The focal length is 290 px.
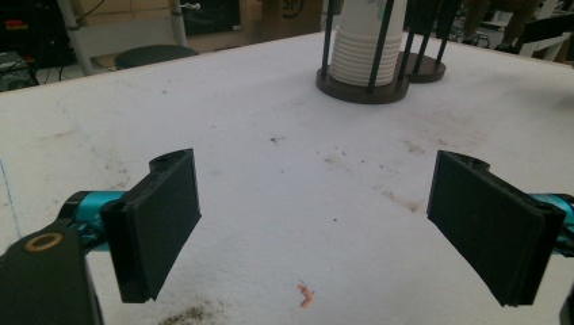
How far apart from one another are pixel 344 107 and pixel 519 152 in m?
0.16

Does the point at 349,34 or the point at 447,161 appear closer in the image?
the point at 447,161

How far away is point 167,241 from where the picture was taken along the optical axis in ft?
0.26

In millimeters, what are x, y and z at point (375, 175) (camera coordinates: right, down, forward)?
(64, 9, 212)

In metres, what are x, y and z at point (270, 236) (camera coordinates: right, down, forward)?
(-0.010, 0.041, 0.163)

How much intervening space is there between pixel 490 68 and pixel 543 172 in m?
0.28

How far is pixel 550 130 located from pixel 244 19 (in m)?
2.38

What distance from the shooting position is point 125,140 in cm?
23.8

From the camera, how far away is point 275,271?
145 mm

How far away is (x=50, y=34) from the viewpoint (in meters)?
1.70

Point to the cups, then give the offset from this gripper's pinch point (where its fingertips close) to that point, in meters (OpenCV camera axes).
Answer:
(366, 41), offset (0.069, -0.129, 0.179)

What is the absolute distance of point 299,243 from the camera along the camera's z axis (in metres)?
0.16

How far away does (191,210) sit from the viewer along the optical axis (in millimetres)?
96

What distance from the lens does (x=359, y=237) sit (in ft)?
0.54

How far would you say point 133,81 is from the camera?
0.34 metres

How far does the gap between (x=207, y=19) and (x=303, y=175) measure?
228.2 centimetres

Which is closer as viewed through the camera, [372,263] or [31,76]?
[372,263]

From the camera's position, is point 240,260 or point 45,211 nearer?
point 240,260
